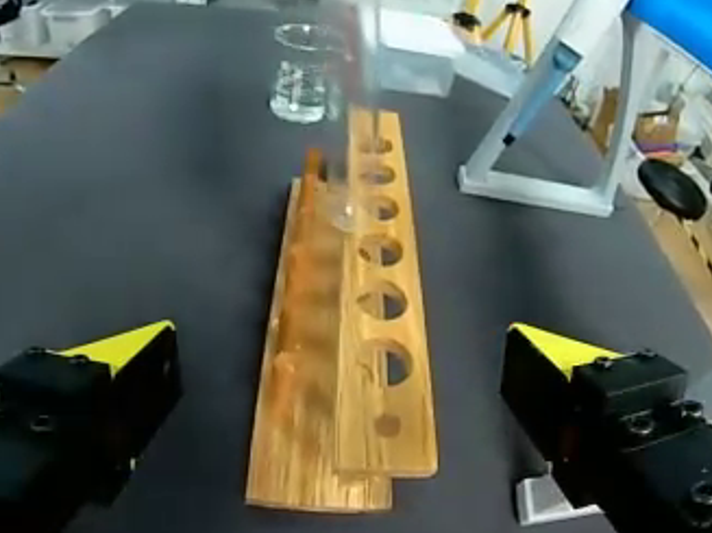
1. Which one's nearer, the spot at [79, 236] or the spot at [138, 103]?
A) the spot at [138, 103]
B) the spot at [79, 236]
B
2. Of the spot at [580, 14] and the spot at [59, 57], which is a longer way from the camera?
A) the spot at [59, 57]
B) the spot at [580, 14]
A
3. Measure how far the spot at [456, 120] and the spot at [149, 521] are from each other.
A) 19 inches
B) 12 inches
A
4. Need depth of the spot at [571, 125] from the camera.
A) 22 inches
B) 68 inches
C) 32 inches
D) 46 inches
A
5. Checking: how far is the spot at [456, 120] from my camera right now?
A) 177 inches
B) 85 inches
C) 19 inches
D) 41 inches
C
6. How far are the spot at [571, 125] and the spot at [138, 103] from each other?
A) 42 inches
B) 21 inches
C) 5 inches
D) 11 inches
B
